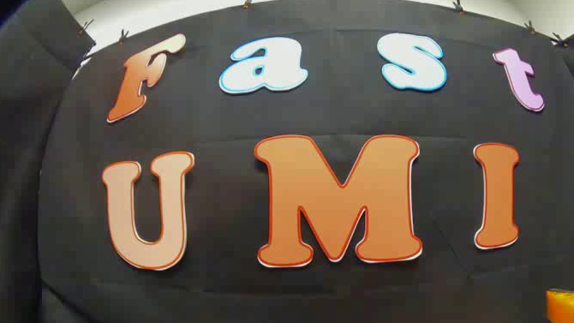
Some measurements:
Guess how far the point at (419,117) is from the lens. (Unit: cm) It's roughly 67.1 cm from the lens.
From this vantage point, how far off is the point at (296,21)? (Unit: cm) The camera is 81.8 cm from the point at (296,21).
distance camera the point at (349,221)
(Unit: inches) Its depth is about 23.8 in.
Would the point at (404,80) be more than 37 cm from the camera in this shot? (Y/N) Y.
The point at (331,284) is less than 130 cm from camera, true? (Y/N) Y.
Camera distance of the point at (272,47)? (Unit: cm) That's 78.9 cm.
